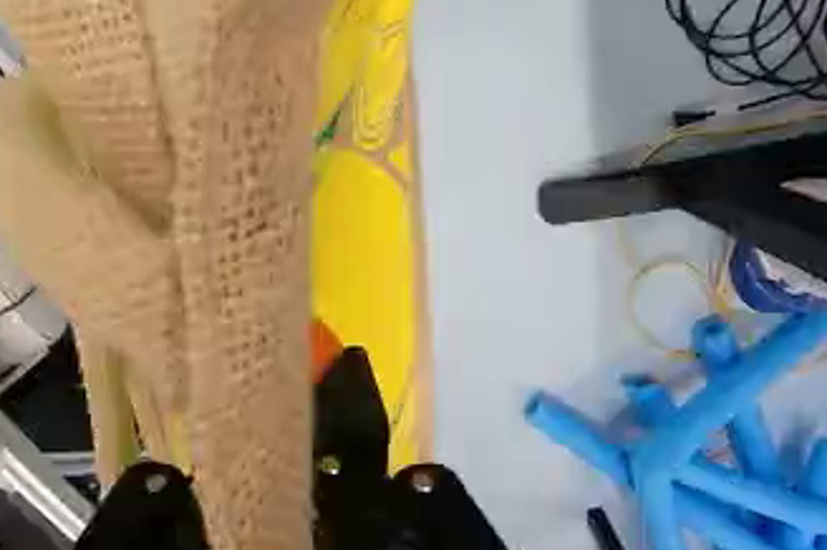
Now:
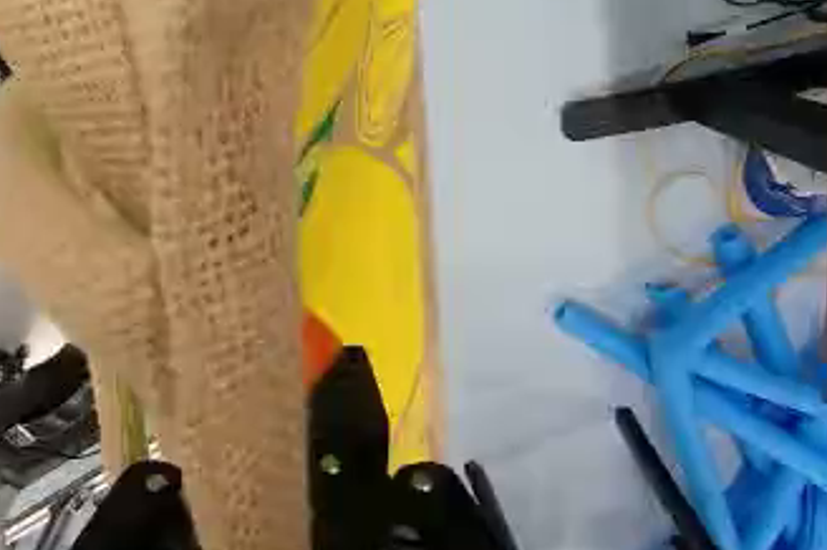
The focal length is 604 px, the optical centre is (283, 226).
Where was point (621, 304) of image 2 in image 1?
[596, 400]
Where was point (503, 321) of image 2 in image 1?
[468, 416]
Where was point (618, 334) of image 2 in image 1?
[593, 433]
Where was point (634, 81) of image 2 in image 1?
[615, 162]
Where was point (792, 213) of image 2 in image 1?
[782, 309]
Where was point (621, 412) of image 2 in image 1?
[592, 513]
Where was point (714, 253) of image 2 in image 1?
[696, 347]
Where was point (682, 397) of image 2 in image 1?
[661, 505]
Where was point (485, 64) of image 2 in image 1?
[456, 136]
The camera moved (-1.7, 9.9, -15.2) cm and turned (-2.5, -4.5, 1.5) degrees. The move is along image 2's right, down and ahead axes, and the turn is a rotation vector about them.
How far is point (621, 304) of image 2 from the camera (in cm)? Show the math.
Same point in image 1: (596, 400)
Lens distortion: small
Without the rotation = (596, 400) rotated by (2.5, 4.5, -1.5) degrees = (659, 370)
Disparity in y = 370 - 304 = 66 px
Pixels from centre = 370 - 226 = 144 px
Depth = (focal length * move down - pixels from centre * move ahead) / disparity = (604 * 9.9 - 144 * (-15.2)) / 66 = (5979.6 - (-2188.8)) / 66 = 8168.4 / 66 = 123.8 cm
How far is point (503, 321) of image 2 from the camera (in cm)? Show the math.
Same point in image 1: (468, 416)
Lens distortion: small
Without the rotation = (468, 416) rotated by (2.5, 4.5, -1.5) degrees = (523, 387)
Disparity in y = 387 - 321 = 66 px
Pixels from centre = 387 - 226 = 161 px
Depth = (focal length * move down - pixels from centre * move ahead) / disparity = (604 * 9.9 - 161 * (-15.2)) / 66 = (5979.6 - (-2447.2)) / 66 = 8426.8 / 66 = 127.7 cm
